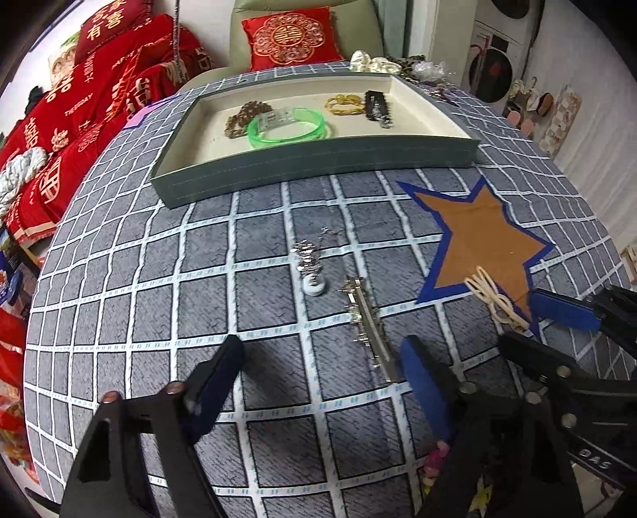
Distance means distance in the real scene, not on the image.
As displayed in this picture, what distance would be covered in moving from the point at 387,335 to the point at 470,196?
148mm

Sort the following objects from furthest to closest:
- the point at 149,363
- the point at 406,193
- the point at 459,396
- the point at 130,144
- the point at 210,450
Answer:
1. the point at 130,144
2. the point at 406,193
3. the point at 149,363
4. the point at 210,450
5. the point at 459,396

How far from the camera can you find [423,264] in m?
0.144

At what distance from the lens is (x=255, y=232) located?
0.158 m

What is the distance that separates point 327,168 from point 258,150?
0.184ft

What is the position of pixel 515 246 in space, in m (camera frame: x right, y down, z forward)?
(0.156, -0.022, 0.152)

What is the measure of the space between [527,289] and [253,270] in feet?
0.633

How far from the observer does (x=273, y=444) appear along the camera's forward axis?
9.6cm

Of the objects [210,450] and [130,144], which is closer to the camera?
[210,450]

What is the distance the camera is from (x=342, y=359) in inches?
4.61

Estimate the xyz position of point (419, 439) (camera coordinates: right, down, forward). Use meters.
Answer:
(0.048, 0.082, 0.094)

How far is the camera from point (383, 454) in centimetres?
9.2

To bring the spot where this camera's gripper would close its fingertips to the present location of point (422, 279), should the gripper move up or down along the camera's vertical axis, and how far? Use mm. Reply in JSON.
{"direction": "up", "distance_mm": 31}

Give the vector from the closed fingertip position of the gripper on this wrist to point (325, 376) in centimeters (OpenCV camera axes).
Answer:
(0.2, 1.6, -1.7)

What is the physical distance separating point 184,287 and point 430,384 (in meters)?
0.145

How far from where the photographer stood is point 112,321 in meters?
0.126

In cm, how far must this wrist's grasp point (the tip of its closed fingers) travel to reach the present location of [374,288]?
4.0

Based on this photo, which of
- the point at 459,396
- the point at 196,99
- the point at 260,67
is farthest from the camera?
the point at 260,67

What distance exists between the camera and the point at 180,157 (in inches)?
7.78

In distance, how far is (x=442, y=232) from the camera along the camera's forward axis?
15.8 cm

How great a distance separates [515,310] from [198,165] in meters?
0.243

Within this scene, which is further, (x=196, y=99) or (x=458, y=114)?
(x=458, y=114)

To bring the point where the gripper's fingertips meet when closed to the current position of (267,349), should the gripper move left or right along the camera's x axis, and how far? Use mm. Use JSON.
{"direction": "left", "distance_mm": 28}

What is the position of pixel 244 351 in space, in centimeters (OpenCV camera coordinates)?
(-3.9, 4.0, 11.6)

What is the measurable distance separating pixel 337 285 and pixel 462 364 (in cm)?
8.5

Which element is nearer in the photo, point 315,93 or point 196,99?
point 196,99

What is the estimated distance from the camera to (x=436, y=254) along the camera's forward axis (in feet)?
0.488
